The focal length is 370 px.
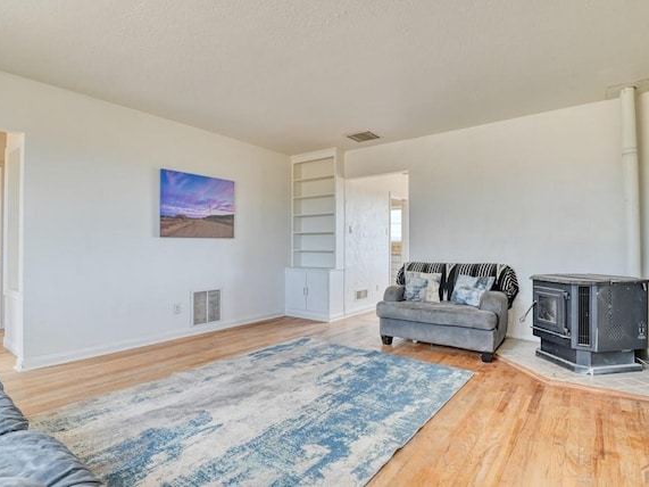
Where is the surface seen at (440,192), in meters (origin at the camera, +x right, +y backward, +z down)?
(1.48, -4.80, -0.65)

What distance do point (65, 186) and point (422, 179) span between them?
4003mm

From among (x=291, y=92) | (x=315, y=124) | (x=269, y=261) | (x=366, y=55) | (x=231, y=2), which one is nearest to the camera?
(x=231, y=2)

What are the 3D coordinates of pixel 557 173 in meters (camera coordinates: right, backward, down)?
(2.47, -3.98, -0.74)

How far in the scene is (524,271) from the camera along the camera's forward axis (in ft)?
13.7

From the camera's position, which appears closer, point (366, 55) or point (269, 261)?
point (366, 55)

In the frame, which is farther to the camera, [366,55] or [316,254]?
[316,254]

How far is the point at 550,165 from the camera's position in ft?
13.2

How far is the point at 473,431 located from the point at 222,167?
4.07 metres

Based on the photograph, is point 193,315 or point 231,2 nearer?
point 231,2

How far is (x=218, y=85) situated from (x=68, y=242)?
2019 mm

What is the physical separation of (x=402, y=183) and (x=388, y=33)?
488cm

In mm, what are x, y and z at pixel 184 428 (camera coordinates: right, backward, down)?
(-813, -2164, 1073)

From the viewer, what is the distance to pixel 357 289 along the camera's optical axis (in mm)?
5989

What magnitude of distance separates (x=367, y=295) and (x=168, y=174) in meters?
3.59

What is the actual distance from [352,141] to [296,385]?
3453 mm

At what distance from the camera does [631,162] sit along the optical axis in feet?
11.2

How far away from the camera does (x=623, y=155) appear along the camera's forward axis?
3493 millimetres

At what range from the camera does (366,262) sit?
6.21 metres

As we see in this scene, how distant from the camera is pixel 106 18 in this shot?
236cm

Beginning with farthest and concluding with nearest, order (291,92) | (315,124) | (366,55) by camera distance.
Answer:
(315,124), (291,92), (366,55)

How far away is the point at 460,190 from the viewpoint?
4.63 m

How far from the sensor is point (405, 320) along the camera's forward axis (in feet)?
12.7
